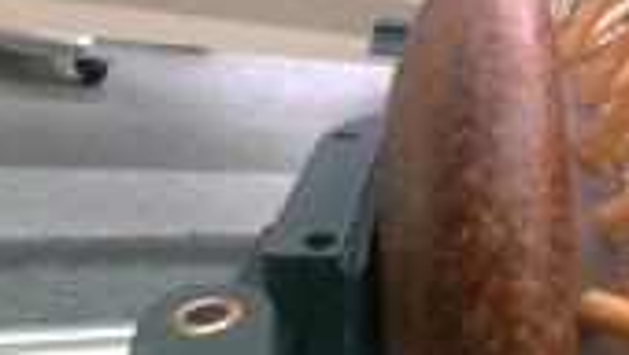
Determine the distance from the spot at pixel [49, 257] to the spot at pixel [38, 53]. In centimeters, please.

Going straight from the spot at pixel [49, 257] to the spot at pixel [38, 53] covers 60.2 centimeters.

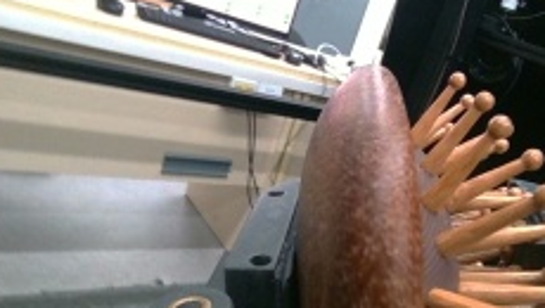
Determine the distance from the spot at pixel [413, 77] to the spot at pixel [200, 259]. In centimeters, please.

Going straight from the spot at pixel [413, 77] to the spot at pixel [200, 259] covers 95.7 centimeters.

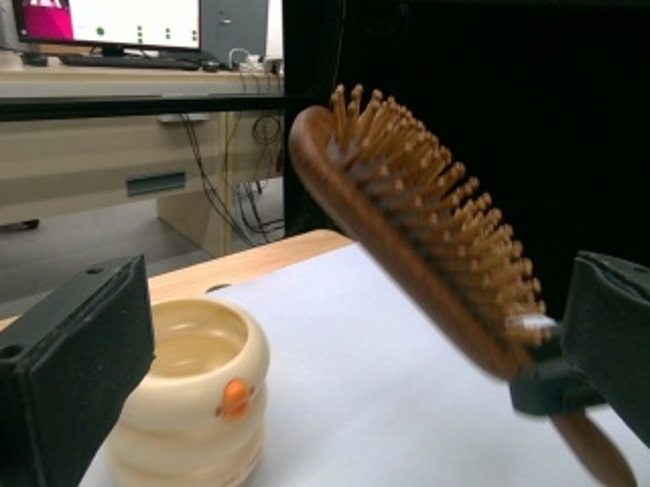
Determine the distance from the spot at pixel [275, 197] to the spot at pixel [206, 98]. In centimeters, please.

Going straight from the spot at pixel [275, 197] to the spot at pixel [206, 98] covers 100.0 centimeters.

